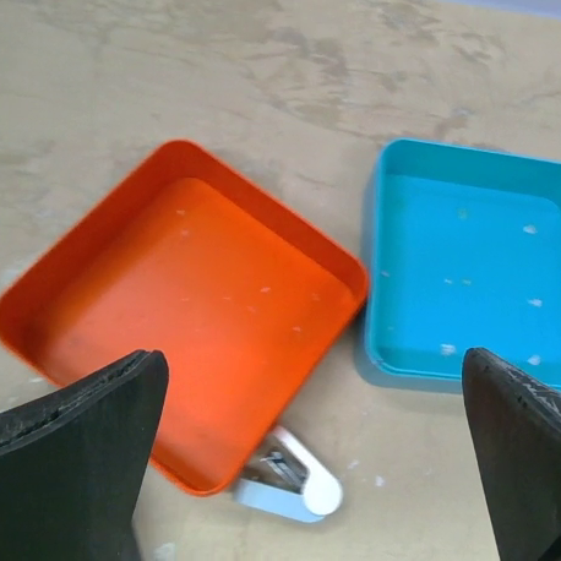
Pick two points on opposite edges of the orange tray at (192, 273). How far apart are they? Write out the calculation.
Real size ≈ 19.0 cm
Opposite edges: (81, 222), (294, 393)
Size in the image = √((294 − 81)² + (393 − 222)²) = 273 px
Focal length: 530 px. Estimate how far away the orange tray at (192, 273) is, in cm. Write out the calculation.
Depth = focal length × real size ÷ size in the image = 530 × 19.0 ÷ 273 = 36.9 cm
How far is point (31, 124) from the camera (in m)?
0.429
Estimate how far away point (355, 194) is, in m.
0.452
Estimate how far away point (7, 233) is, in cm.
39.5
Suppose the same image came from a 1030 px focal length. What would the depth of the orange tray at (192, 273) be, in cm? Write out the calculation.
Depth = focal length × real size ÷ size in the image = 1030 × 19.0 ÷ 273 = 71.7 cm
